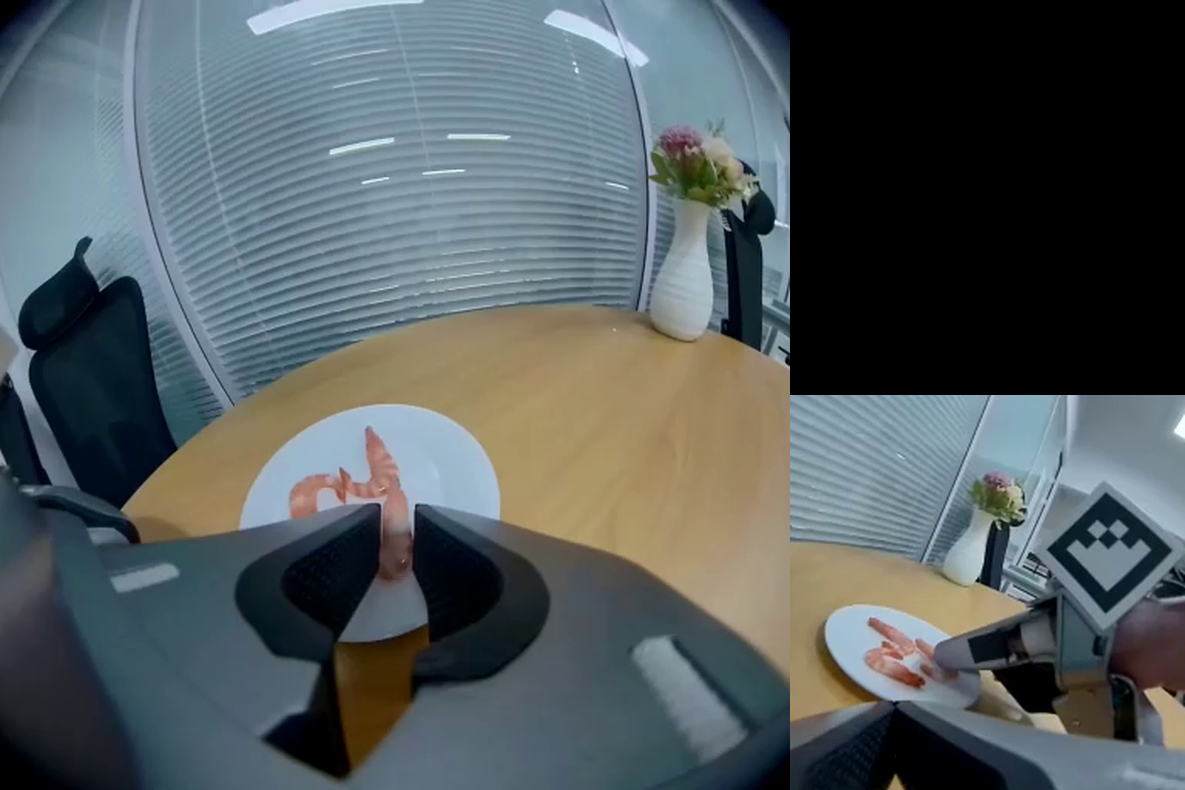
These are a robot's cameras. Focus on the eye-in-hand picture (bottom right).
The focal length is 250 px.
The plate at [845, 630] and the spot at pixel [1069, 574] are 7 inches apart.
The spot at pixel [974, 424] and the spot at pixel [802, 593] sit about 35 inches from each other.
Between the plate at [845, 630] and the spot at pixel [802, 593], the one lying at greater depth is the spot at pixel [802, 593].
Between the spot at pixel [1064, 581] and the spot at pixel [861, 546], the one that lies farther from the camera is the spot at pixel [861, 546].
